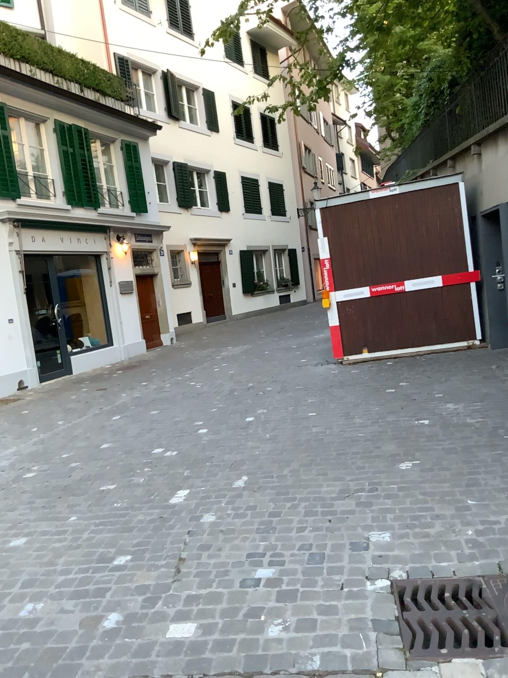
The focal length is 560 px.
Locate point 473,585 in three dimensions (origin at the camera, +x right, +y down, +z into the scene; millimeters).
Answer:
(940, 1080, 2400)

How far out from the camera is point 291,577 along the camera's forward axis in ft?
8.50

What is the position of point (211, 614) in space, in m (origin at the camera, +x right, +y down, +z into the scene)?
(-0.17, 1.20, 2.39)

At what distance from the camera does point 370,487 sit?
3510 mm

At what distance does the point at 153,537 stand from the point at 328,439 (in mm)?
1896

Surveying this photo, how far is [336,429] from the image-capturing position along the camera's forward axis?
4938 millimetres

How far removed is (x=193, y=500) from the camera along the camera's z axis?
3.72m

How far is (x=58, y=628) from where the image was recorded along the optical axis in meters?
2.46

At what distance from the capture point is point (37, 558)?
3143 millimetres

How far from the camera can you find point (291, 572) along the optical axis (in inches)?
104

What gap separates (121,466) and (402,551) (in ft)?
8.82

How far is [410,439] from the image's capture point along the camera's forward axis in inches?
170

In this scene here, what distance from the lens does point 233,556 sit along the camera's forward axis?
287 centimetres

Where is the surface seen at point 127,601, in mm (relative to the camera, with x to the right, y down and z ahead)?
(-577, 1236, 2586)

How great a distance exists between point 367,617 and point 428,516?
0.92 meters
